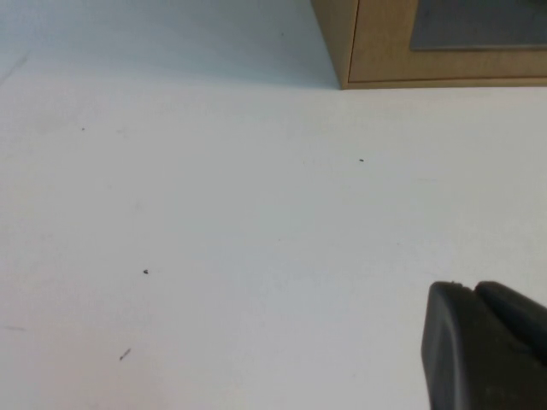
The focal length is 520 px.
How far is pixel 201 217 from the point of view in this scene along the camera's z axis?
325 millimetres

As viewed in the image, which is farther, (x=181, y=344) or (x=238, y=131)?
(x=238, y=131)

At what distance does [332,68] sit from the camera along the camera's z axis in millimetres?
478

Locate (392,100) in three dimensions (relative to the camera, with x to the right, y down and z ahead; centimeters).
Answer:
(9.8, -9.2, 43.4)

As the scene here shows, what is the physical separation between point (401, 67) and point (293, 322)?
0.264m

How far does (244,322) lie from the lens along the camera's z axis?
0.870 feet

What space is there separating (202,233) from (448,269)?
0.143 m

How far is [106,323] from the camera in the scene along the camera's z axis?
265 mm

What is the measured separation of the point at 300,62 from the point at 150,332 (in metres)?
0.314

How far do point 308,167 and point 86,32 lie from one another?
317 mm

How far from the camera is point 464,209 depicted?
33.1cm

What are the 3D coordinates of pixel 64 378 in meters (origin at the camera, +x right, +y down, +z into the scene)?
(-0.097, 0.078, 0.241)

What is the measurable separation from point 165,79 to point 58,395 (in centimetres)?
30.3

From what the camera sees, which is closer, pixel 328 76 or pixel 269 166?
pixel 269 166

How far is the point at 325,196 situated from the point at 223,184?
69 mm

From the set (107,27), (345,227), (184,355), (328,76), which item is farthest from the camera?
(107,27)

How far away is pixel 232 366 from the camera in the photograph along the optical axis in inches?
9.69

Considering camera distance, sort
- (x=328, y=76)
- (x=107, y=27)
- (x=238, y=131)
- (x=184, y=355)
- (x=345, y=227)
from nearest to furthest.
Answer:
(x=184, y=355) → (x=345, y=227) → (x=238, y=131) → (x=328, y=76) → (x=107, y=27)

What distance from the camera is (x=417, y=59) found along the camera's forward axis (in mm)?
432

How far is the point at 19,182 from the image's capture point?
0.352 meters

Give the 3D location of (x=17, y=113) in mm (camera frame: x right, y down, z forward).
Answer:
(-205, -77, 418)

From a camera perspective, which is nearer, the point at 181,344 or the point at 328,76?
the point at 181,344

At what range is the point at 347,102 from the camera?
43.3 centimetres
